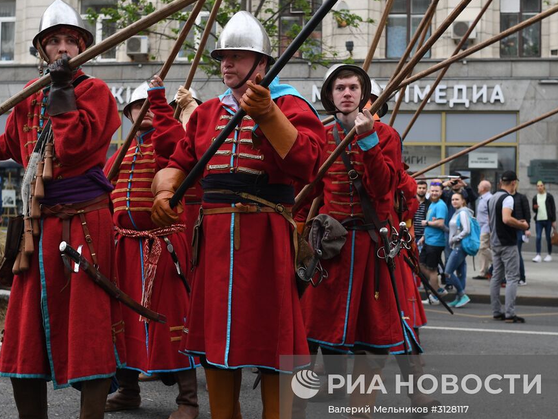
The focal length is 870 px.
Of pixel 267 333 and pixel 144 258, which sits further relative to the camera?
pixel 144 258

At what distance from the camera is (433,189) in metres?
12.4

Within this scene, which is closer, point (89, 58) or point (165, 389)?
point (89, 58)

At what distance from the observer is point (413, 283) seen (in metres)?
6.40

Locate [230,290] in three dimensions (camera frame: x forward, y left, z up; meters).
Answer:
(4.09, 0.23, -0.38)

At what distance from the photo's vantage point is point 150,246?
5.53 metres

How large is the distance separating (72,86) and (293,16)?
19318 millimetres

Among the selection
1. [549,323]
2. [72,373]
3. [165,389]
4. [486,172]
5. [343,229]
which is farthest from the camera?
[486,172]

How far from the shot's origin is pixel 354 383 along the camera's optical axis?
16.2 ft

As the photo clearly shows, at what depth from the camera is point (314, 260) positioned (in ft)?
14.6

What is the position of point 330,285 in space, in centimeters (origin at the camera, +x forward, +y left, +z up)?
(491, -29, -42)

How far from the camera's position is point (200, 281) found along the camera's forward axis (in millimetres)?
4264

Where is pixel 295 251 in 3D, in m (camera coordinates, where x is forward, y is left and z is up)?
(4.30, -0.08, -0.21)

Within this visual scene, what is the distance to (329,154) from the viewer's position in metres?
5.00

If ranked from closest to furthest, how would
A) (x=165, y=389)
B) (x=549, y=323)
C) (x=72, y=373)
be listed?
(x=72, y=373) → (x=165, y=389) → (x=549, y=323)

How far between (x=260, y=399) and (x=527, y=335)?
4.56 metres

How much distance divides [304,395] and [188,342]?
3.85ft

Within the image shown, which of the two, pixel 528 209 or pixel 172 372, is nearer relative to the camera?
pixel 172 372

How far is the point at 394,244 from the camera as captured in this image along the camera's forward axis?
5.18 meters

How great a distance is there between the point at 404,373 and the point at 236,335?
2.01 meters

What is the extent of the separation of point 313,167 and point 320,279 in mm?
1000

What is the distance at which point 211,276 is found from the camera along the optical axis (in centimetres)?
414

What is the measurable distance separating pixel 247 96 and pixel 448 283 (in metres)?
10.3
